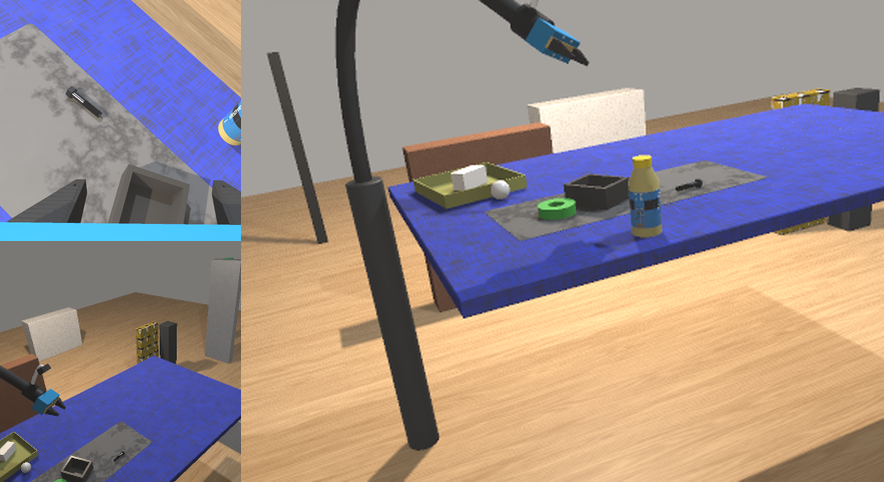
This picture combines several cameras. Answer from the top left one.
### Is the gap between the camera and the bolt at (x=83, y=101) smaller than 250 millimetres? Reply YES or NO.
NO.

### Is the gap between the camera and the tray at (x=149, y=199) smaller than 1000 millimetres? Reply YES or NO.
YES.

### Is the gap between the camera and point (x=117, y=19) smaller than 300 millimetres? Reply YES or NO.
NO.

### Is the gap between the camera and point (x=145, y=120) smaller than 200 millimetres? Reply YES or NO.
NO.

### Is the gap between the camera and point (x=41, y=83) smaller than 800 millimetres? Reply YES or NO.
YES.

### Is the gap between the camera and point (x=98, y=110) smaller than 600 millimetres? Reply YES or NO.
YES.

